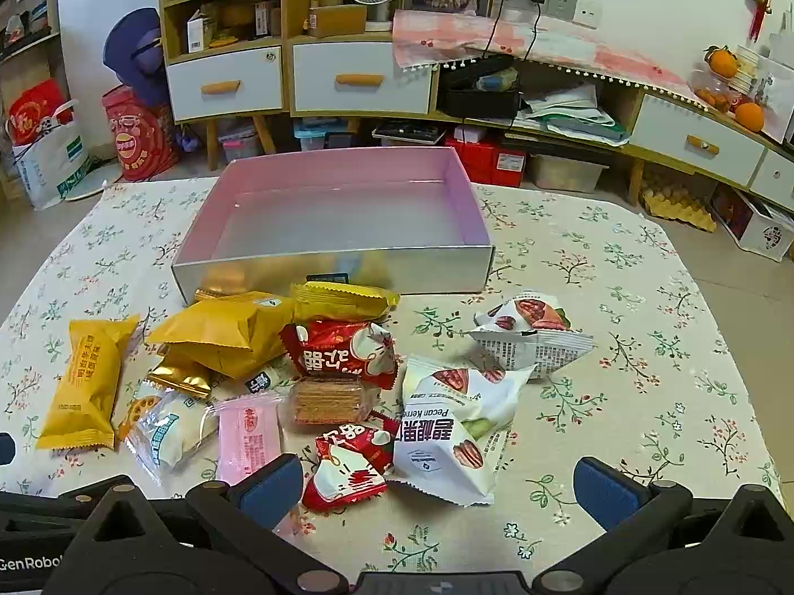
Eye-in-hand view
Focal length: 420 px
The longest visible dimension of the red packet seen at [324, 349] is 70 millimeters.
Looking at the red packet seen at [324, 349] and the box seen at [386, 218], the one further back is the box.
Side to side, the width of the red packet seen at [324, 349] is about 32 millimeters.
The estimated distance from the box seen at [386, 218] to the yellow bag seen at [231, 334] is 237 millimeters.
